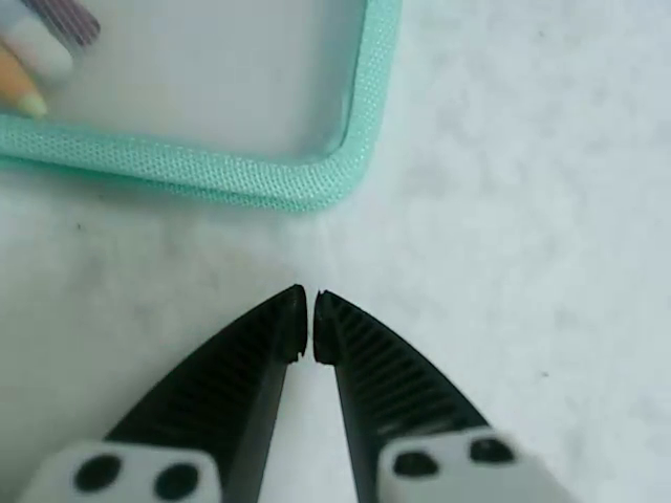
distance camera the spot at pixel (x=116, y=294)
No need to be exact. Answer in a sentence.
The camera sees the spot at pixel (x=116, y=294) at a depth of 13 centimeters.
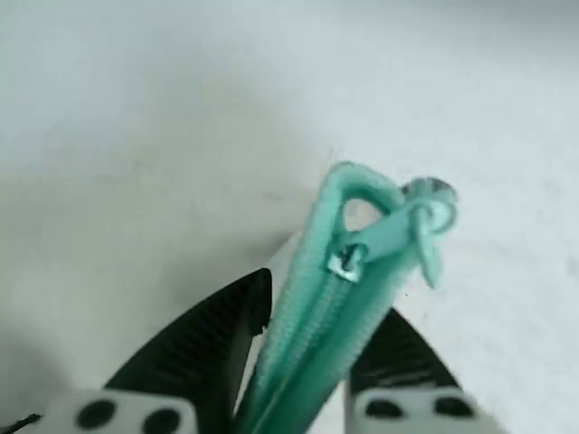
distance camera the spot at pixel (x=362, y=385)
No need to be exact. Answer in a sentence.
The camera sees the spot at pixel (x=362, y=385) at a depth of 8 centimeters.
